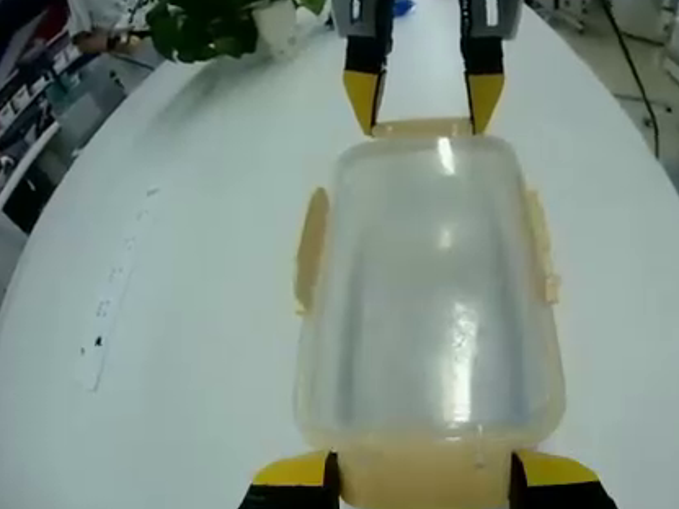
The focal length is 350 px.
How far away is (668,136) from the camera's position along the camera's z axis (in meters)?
1.165

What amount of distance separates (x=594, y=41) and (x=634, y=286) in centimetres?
310.4

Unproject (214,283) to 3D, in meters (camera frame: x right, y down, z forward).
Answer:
(-0.108, 0.022, 0.284)

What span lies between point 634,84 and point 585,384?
250.8 cm

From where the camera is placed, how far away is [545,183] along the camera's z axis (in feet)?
0.814

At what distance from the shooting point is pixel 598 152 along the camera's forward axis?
25.5 cm

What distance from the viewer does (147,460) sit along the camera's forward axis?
0.210 metres

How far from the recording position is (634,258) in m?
0.188

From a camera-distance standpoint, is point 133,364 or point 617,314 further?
point 133,364

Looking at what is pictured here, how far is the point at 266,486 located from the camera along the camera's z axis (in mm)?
80

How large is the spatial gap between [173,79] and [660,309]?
1.075m

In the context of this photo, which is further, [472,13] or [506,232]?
[506,232]

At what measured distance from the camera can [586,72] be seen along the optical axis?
34.4cm

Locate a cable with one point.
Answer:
(634,72)

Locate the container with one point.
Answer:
(426,292)

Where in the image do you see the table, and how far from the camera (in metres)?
[133,309], 0.304 metres

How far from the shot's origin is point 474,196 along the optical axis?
195 mm

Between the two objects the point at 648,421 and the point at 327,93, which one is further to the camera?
the point at 327,93

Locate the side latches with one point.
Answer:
(309, 248)

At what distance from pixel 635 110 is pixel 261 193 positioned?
2.119m

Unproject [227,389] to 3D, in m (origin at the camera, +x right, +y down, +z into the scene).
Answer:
(-0.083, 0.091, 0.225)
